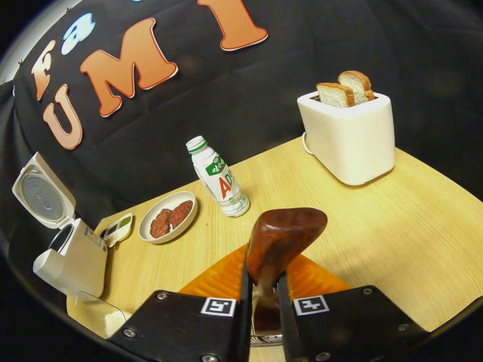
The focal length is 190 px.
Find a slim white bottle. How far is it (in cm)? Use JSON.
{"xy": [216, 175], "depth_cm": 35.4}
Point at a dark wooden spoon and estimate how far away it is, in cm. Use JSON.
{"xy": [289, 227], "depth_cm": 7.5}
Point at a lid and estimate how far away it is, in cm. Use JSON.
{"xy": [197, 142], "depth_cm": 33.4}
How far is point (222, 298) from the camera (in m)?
0.071
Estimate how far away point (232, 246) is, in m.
0.327
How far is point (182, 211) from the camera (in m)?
0.477
